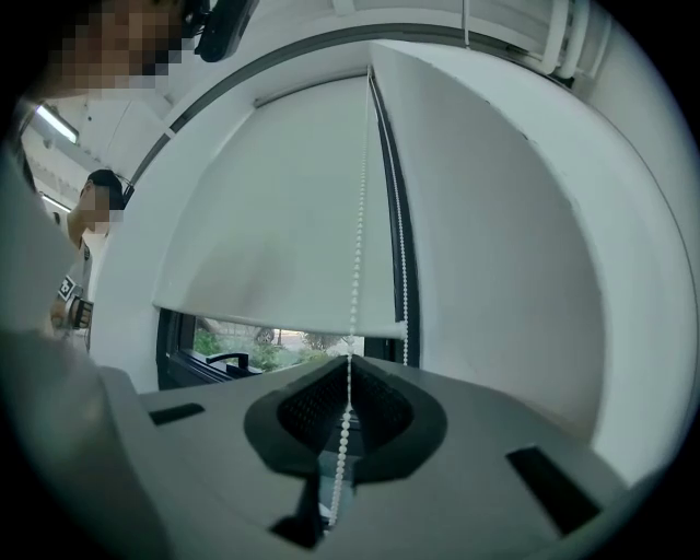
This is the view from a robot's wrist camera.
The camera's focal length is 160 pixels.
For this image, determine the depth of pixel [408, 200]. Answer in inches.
11.4 in
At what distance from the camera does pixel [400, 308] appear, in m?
0.233 m
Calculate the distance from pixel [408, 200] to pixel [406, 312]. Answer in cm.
20.9 cm
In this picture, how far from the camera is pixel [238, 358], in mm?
345 mm
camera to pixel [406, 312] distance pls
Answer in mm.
230 mm
